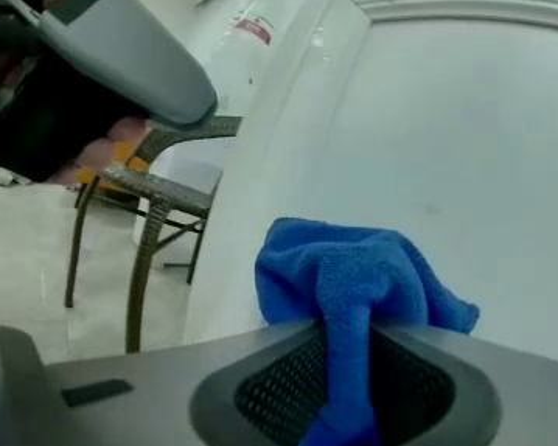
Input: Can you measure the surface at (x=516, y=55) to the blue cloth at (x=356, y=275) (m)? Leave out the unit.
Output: 0.148
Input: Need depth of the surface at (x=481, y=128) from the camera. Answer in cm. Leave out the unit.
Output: 8.2
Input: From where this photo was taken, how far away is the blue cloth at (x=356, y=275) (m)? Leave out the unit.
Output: 0.095
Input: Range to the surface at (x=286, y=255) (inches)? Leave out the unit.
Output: 4.7
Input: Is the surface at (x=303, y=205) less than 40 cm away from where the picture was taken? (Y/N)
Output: Y
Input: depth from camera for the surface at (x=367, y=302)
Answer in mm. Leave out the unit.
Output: 93
